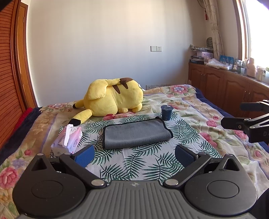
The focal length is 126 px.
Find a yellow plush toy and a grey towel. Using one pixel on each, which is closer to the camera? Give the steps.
Yellow plush toy: pixel (114, 99), depth ≈ 73.5 cm
Grey towel: pixel (136, 134), depth ≈ 53.0 cm
Depths: 53.0 < 73.5
Answer: grey towel
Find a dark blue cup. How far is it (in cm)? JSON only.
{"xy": [166, 112], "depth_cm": 62.2}
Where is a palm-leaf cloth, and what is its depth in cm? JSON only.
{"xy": [148, 161], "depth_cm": 40.4}
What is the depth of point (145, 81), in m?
1.757
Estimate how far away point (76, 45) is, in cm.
129.9
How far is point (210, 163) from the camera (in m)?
0.082
